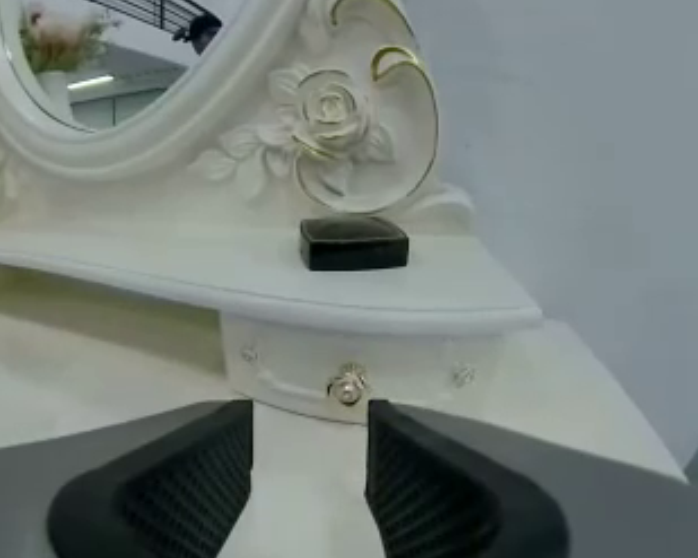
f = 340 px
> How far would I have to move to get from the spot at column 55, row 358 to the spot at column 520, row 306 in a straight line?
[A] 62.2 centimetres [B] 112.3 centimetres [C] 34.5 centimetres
C
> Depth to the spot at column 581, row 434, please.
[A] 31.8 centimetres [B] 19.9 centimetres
B
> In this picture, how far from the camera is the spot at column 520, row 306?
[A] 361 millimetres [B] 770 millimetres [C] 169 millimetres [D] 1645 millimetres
C
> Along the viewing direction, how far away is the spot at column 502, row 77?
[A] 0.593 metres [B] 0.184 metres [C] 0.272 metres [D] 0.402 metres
C
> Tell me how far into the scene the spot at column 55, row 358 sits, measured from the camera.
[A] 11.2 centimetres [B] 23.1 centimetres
B
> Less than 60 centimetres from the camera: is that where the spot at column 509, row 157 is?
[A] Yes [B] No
A
